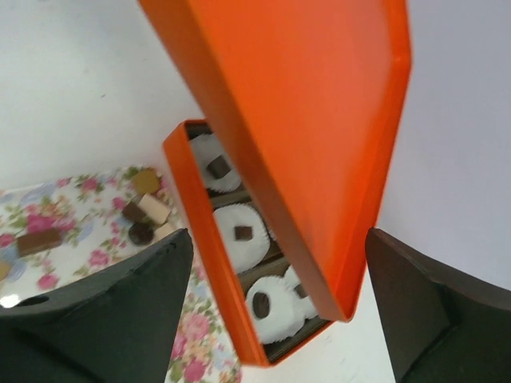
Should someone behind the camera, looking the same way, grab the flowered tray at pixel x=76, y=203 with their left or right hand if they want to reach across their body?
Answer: Right.
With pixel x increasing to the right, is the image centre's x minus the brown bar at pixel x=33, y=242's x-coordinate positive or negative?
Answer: Positive.
